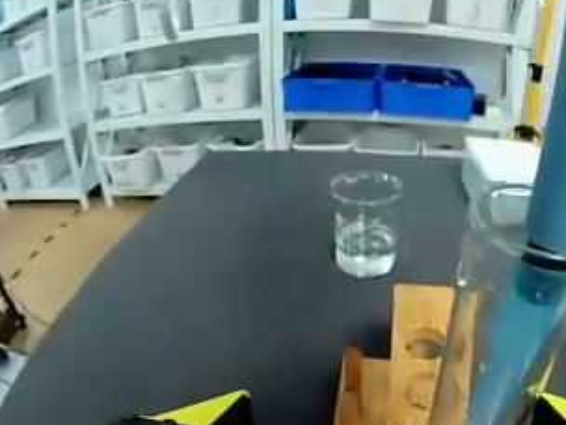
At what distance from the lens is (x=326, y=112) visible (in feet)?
5.709

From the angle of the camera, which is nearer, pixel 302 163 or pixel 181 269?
pixel 181 269

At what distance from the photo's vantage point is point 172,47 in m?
2.293

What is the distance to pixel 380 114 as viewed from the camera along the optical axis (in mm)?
1662

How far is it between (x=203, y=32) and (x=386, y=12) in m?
0.851

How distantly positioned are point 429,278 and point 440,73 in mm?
1918

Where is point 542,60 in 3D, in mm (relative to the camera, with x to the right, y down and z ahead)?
(1020, -682, 1295)

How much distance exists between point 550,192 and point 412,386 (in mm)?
132

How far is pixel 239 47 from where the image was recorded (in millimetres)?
2205

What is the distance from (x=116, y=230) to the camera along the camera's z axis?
2133mm

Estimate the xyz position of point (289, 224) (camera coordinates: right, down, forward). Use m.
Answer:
(0.008, 0.014, 0.460)

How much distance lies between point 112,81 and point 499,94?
2214mm

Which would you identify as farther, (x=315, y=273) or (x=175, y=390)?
(x=315, y=273)

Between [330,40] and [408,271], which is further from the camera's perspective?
[330,40]

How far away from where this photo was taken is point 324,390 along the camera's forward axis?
0.255m

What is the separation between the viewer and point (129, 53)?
239.0 cm

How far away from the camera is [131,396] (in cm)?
26.8
